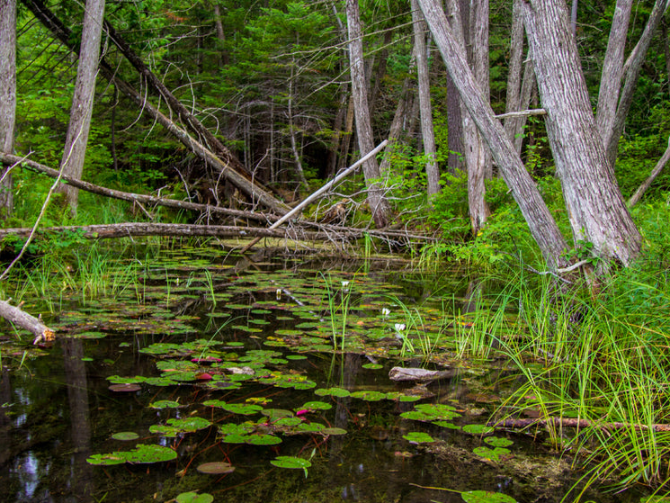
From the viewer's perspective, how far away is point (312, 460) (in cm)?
233

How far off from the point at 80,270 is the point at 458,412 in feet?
15.0

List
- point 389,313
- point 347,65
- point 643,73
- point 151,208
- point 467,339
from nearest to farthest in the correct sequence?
point 467,339 < point 389,313 < point 151,208 < point 347,65 < point 643,73

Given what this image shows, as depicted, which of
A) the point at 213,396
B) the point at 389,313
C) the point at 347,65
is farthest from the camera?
the point at 347,65

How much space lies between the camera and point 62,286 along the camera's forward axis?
17.8 ft

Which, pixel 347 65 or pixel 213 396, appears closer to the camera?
pixel 213 396

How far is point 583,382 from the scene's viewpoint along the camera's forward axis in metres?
2.72

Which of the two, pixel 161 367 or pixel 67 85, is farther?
pixel 67 85

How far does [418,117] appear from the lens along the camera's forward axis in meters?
15.9

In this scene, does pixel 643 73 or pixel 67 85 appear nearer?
pixel 67 85

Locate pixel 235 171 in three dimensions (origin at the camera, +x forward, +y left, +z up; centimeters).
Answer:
(1035, 198, 158)

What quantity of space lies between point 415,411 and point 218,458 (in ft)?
3.65

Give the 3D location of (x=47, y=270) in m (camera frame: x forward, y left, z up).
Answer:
(5.59, 3.10, -0.20)

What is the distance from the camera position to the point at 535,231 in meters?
4.43

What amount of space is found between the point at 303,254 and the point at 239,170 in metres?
2.62

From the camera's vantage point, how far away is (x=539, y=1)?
4193 mm

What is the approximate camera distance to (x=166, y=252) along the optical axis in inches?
326

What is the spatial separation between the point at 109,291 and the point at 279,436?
3.70 m

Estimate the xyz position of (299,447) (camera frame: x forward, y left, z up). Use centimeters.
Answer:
(244, 17, -90)

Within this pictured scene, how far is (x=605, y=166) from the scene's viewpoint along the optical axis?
161 inches

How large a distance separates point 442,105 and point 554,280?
12.3 m

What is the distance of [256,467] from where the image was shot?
2246 millimetres

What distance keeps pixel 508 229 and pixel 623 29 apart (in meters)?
3.06
